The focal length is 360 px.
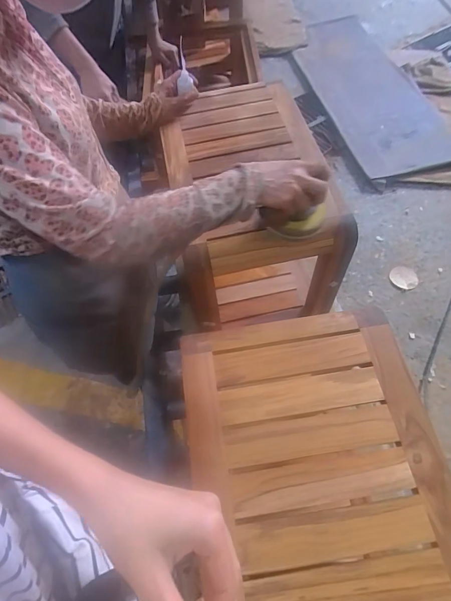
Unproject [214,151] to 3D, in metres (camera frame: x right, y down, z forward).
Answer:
(-0.023, -0.301, 0.714)

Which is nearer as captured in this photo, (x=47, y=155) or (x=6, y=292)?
(x=47, y=155)

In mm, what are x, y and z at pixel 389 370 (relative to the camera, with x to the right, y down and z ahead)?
(219, 94, 476)

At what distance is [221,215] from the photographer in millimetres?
503

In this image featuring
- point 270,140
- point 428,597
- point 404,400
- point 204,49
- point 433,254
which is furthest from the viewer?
point 433,254

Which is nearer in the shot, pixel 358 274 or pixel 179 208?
pixel 179 208

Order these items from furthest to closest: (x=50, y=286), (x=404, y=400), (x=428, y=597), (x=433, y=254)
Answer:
(x=433, y=254)
(x=50, y=286)
(x=404, y=400)
(x=428, y=597)

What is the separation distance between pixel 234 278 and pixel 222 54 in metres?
1.145

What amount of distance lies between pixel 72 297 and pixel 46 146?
30.8 centimetres

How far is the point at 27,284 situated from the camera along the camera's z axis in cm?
60.7

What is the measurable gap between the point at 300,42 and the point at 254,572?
278.2 cm

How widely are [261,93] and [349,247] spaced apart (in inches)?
16.37

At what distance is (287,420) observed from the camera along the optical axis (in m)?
0.455

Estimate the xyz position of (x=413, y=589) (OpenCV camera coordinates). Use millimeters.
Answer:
(194, 298, 366)

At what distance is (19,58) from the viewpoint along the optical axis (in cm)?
40.5

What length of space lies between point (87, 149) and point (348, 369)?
46.0 cm

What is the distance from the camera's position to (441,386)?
1319mm

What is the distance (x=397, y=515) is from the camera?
39.9cm

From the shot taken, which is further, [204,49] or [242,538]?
[204,49]

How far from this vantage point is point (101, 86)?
1002 mm

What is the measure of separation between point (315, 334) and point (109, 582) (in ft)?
1.181

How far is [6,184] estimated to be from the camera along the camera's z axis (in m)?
0.361

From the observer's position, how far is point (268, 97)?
782 mm
